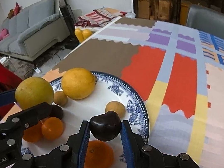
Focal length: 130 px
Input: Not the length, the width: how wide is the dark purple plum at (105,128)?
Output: Around 2.8 cm, I'd say.
